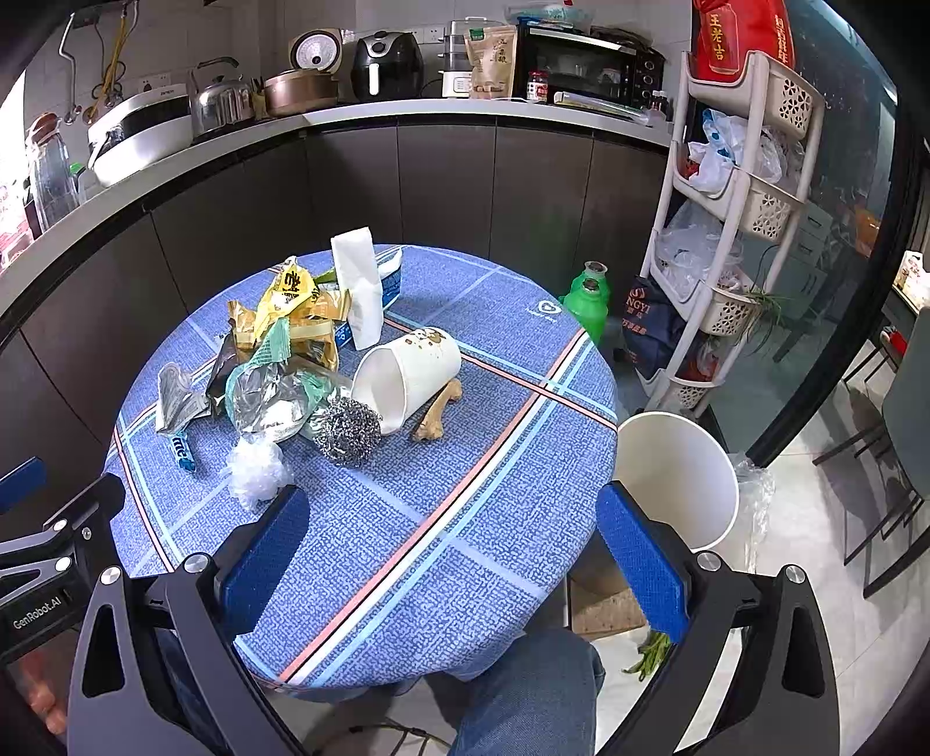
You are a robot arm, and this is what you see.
farther target (the green bottle at 586,303, the paper cup at 395,379):
The green bottle.
the paper cup at 395,379 measured width:
2.2 in.
the paper cup at 395,379 real-world length:
3.4 in.
point-to-point distance the paper cup at 395,379–the green bottle at 586,303:
31.5 in.
